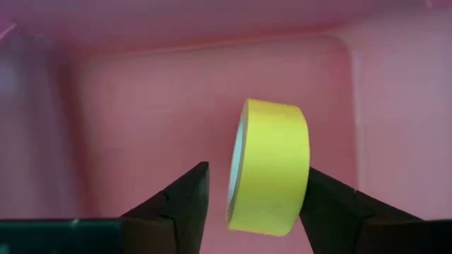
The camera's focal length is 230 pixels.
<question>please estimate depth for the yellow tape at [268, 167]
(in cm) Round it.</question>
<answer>8</answer>
